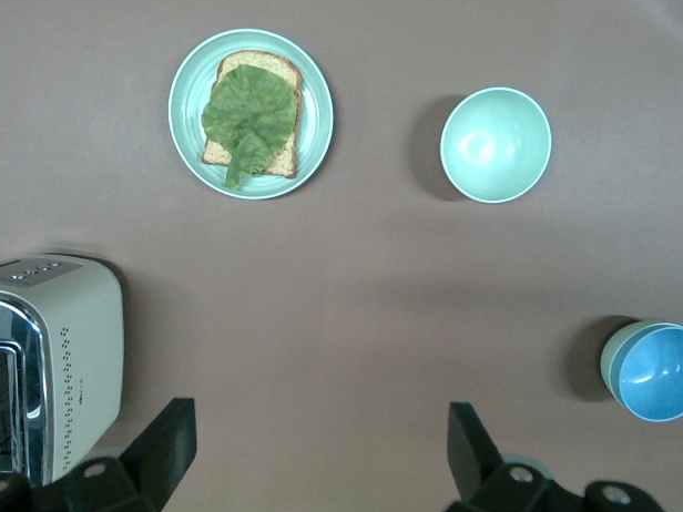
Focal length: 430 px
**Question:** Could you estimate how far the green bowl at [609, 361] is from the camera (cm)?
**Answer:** about 57.9cm

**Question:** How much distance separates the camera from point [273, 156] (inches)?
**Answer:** about 20.9in

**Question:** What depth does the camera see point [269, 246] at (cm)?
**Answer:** about 58.3cm

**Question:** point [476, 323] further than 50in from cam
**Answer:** no

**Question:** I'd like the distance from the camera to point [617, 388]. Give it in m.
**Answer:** about 0.564m

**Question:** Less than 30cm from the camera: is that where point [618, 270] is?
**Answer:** no

